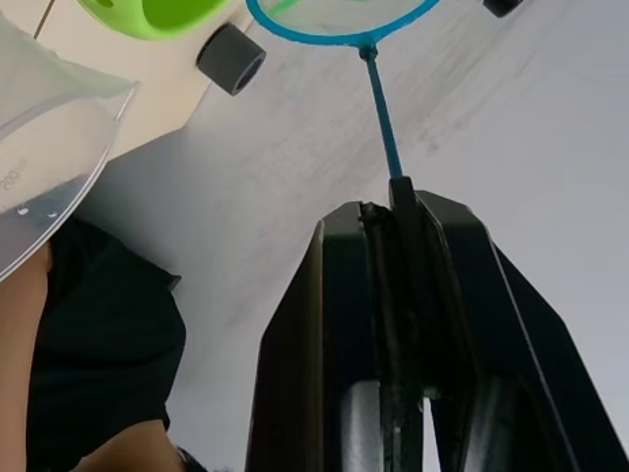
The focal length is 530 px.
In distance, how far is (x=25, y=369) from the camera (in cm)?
65.5

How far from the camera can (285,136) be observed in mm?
710

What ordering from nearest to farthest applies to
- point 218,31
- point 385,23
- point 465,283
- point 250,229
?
1. point 465,283
2. point 385,23
3. point 218,31
4. point 250,229

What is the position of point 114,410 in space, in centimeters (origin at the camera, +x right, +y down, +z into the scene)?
(-30.4, 26.4, 84.5)

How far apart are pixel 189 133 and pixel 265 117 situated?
124 mm

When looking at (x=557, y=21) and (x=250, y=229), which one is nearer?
(x=557, y=21)

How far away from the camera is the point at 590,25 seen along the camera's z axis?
0.553 metres

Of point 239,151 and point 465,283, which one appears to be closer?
point 465,283

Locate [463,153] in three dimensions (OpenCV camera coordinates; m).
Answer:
(0.185, -0.103, 0.646)

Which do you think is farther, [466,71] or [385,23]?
[466,71]

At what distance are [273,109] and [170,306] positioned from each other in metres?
0.345

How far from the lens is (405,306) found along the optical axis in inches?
2.80

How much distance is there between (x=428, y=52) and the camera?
24.08 inches

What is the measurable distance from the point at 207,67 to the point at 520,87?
14.08 inches

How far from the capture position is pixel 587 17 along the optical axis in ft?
1.807

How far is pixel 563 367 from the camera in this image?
0.061 meters

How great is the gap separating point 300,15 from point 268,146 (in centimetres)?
54.8

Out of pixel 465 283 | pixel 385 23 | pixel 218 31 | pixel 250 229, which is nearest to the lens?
pixel 465 283

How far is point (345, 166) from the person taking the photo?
0.704 meters

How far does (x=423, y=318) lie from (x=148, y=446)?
2.835 feet

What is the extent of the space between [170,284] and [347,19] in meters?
0.727

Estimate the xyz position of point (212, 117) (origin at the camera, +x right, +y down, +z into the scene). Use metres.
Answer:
(-0.140, -0.163, 0.731)

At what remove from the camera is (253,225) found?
79.9cm
